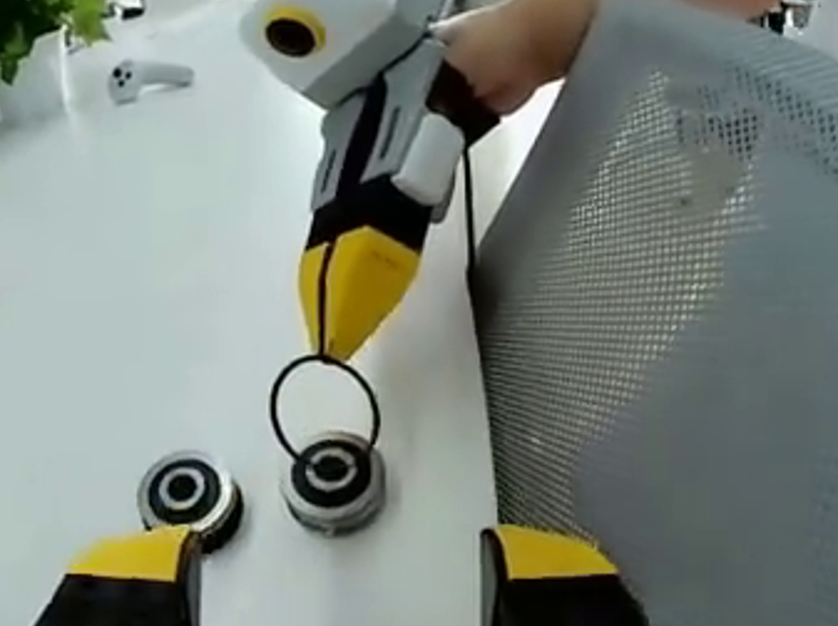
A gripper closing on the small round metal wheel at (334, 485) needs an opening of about 3.9 centimetres.
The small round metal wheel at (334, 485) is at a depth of 19.2 centimetres.
